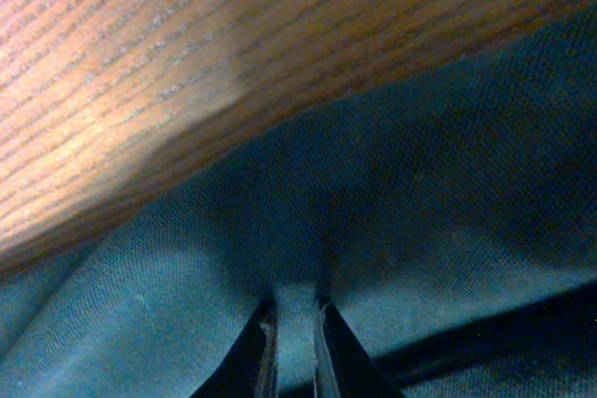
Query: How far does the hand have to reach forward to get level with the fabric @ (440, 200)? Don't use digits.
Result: One centimetre.
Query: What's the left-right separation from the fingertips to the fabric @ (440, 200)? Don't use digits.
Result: Right by four centimetres.
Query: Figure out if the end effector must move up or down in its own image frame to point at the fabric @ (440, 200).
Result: Up.
